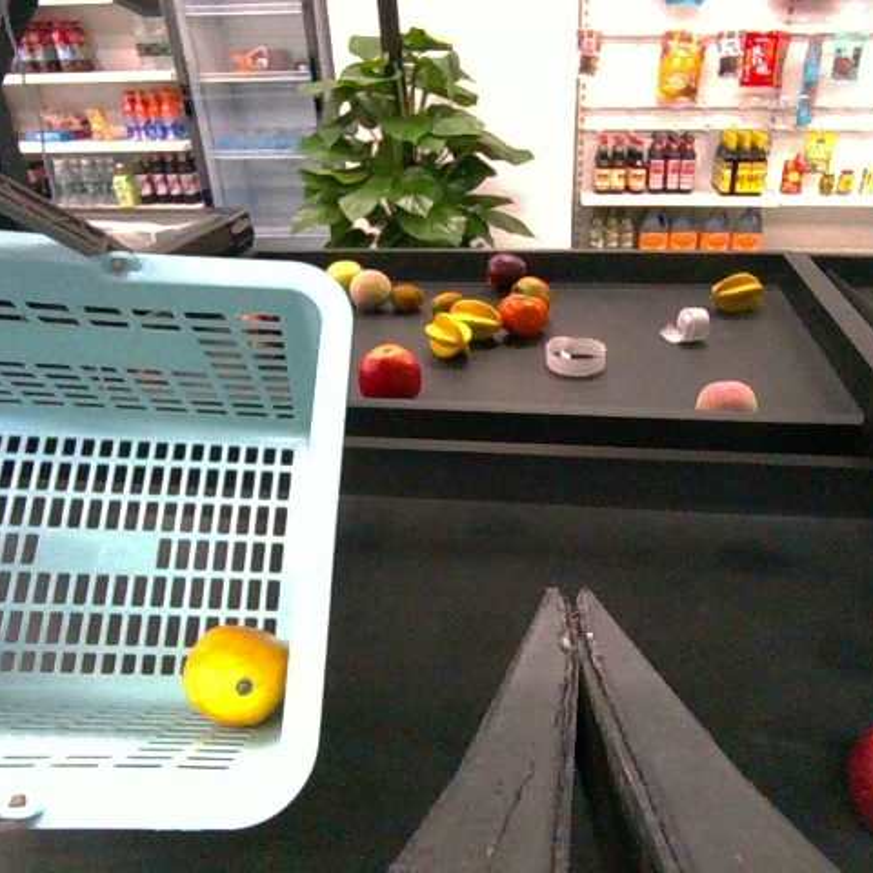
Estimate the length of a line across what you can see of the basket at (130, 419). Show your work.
Physical size ≈ 28.5 cm
Edges: (119, 826), (130, 253)
Size in the image = √((130 − 119)² + (826 − 253)²) = 573 px
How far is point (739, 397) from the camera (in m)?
0.969
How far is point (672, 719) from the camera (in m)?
0.072
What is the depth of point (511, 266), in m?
1.466
